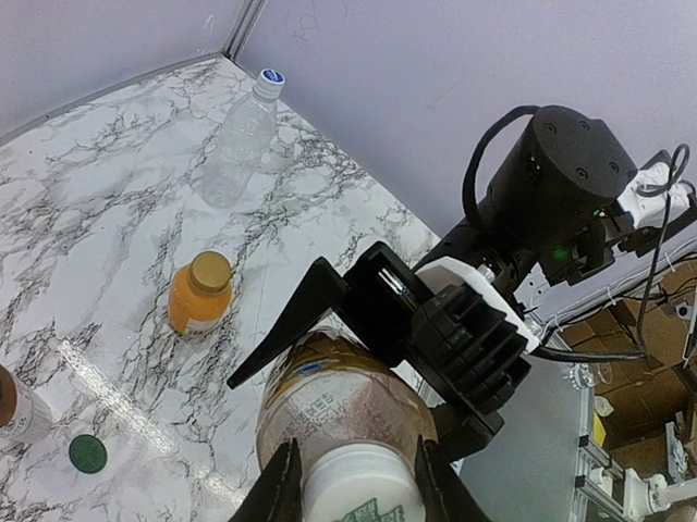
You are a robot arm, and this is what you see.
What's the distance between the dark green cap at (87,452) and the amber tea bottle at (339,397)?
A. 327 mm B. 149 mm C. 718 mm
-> A
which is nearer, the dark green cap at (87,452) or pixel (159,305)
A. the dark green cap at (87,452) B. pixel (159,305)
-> A
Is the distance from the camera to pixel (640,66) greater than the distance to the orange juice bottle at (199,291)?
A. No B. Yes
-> B
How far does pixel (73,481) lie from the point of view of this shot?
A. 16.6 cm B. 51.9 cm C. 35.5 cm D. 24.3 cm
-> D
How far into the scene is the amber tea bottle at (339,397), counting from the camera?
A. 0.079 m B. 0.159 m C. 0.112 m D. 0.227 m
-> C
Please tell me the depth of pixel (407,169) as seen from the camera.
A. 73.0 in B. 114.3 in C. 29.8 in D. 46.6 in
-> C
